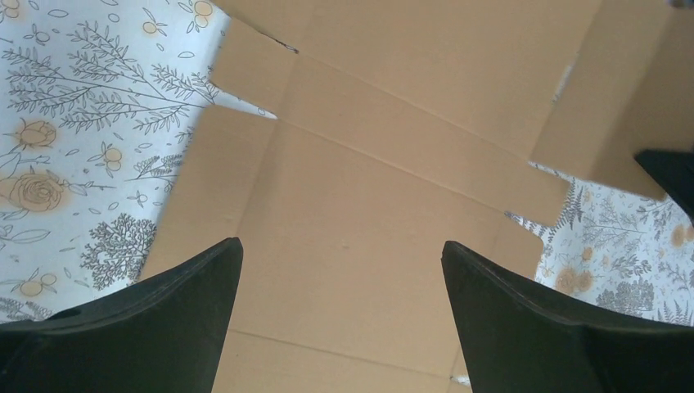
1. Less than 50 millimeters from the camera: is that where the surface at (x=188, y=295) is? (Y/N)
N
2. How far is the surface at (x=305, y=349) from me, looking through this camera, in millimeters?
Approximately 328 millimeters
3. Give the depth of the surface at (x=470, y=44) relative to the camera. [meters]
Approximately 0.352 meters
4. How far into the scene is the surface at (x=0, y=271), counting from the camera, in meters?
Approximately 0.234 meters
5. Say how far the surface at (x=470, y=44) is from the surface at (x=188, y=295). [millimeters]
Approximately 355 millimeters
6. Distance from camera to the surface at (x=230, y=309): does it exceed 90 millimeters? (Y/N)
Y
